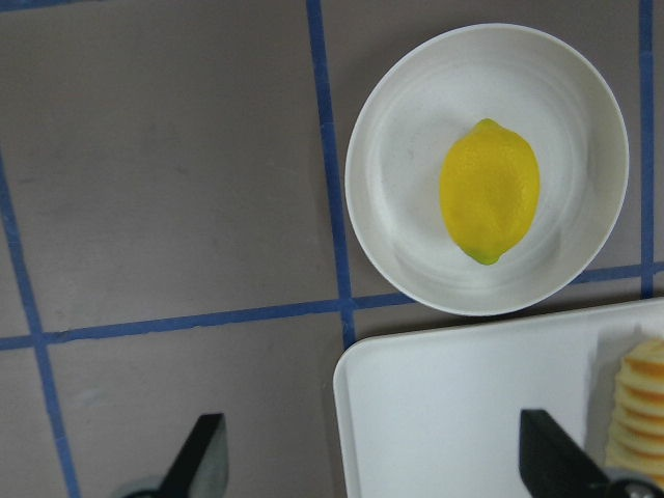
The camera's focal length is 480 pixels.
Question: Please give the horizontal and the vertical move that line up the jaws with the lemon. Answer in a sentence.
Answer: Depth aside, aligning with the lemon needs a move of 8.4 cm to the right and 8.6 cm up.

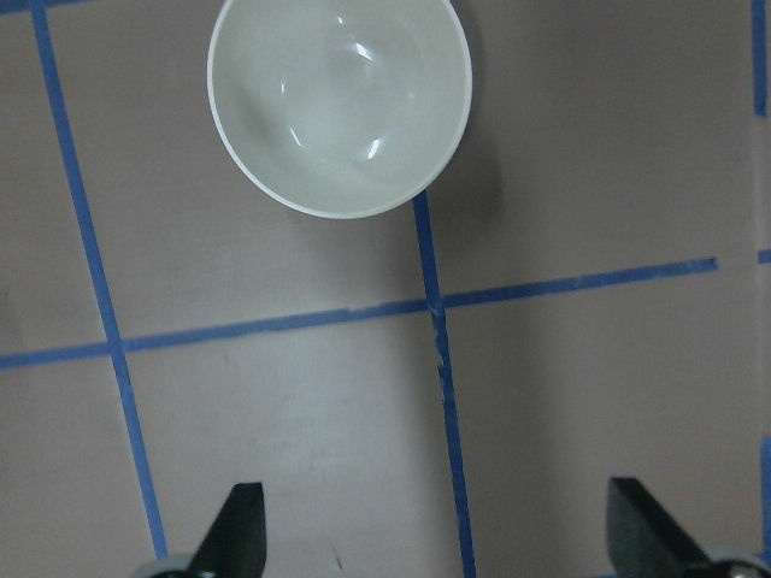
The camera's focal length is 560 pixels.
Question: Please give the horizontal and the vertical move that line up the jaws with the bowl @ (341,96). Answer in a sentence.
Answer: Depth aside, aligning with the bowl needs a move of 4.7 cm to the left and 16.5 cm up.

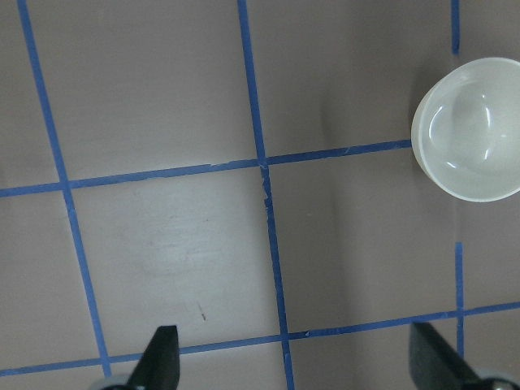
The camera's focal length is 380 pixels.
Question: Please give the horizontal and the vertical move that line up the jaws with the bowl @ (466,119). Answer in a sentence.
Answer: Depth aside, aligning with the bowl needs a move of 23.6 cm to the right and 11.7 cm up.

